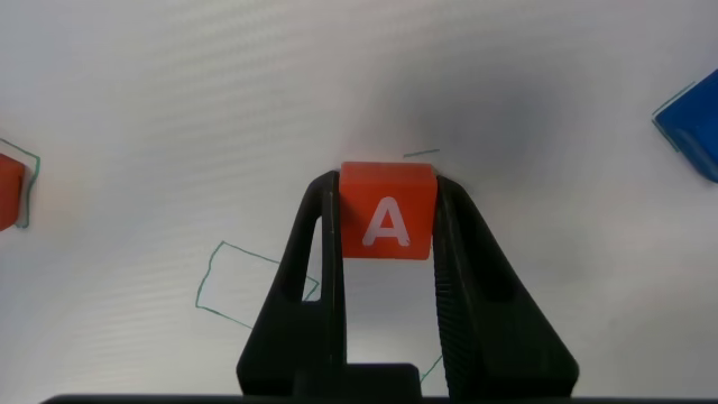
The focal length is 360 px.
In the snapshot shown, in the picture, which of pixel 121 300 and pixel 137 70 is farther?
pixel 121 300

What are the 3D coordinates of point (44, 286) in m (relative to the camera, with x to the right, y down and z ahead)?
(-0.134, 0.037, 0.156)

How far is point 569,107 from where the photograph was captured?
0.360ft

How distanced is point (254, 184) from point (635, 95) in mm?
124

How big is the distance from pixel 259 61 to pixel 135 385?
0.18 meters

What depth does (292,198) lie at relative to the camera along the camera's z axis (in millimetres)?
129

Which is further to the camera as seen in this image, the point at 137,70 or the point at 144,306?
the point at 144,306

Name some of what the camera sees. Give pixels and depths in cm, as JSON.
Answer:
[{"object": "table", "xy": [336, 77], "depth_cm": 11.0}, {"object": "block", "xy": [386, 211], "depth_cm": 11.2}]

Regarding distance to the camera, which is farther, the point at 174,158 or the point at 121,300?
the point at 121,300

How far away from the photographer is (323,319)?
2.96 inches

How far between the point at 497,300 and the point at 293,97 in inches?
3.21

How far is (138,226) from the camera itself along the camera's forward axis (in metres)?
0.14

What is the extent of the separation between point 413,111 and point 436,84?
0.01 meters

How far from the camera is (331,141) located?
11.9cm

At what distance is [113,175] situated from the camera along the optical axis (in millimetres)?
130

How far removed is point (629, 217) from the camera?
0.411 feet

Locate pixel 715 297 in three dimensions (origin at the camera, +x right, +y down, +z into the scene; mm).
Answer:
(140, 37, 139)

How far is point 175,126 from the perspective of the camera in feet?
0.39
